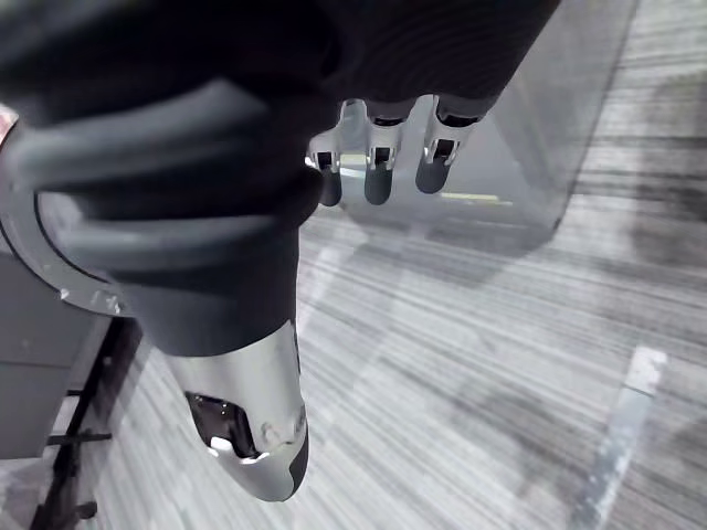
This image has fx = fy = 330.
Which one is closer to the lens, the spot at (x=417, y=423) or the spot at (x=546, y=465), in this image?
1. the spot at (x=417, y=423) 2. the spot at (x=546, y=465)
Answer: 2. the spot at (x=546, y=465)
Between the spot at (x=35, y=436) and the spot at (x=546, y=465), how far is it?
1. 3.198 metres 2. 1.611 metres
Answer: 2. 1.611 metres
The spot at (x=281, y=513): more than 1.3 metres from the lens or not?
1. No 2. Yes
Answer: 1. No
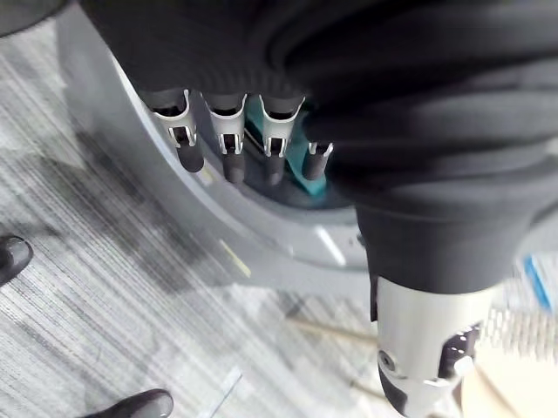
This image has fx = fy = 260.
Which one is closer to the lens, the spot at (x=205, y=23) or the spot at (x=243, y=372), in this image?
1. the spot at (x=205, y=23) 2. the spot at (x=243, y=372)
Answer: 1. the spot at (x=205, y=23)
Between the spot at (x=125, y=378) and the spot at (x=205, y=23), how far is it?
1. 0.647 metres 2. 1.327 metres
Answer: 1. 0.647 metres
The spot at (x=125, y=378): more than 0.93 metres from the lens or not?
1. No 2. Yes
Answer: 1. No
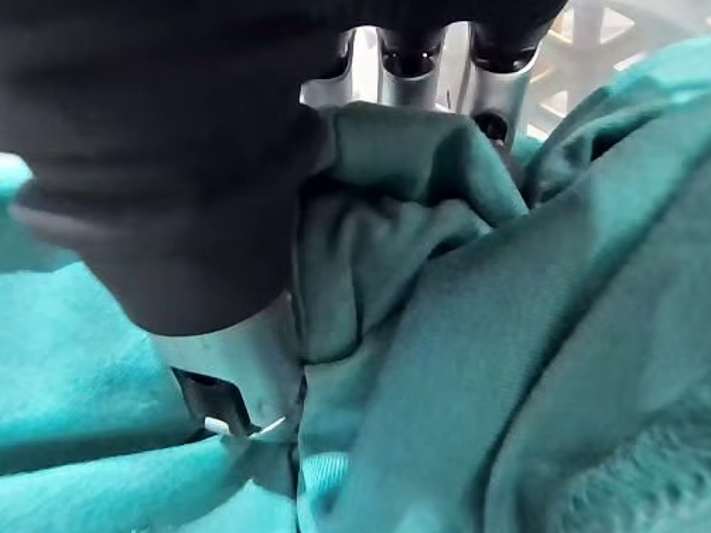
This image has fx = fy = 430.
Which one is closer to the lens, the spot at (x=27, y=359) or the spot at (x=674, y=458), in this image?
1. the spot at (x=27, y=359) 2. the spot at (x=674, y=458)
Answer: 2. the spot at (x=674, y=458)
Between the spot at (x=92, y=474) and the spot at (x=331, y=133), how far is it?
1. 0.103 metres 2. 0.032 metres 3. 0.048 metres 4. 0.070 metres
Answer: 4. 0.070 metres
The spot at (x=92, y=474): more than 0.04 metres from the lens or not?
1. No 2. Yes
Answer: 2. Yes
